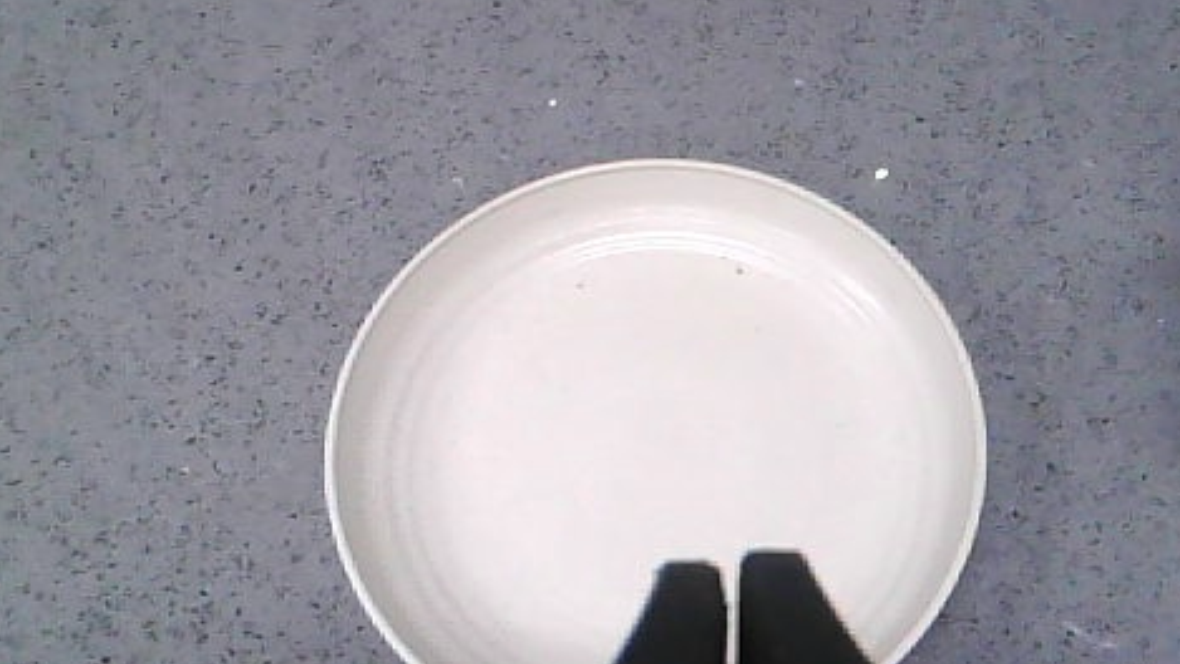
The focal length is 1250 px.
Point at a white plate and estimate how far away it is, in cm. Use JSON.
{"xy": [645, 365], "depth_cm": 40.4}
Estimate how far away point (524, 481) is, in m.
0.383
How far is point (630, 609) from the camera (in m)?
0.363
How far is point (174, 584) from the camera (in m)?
0.372
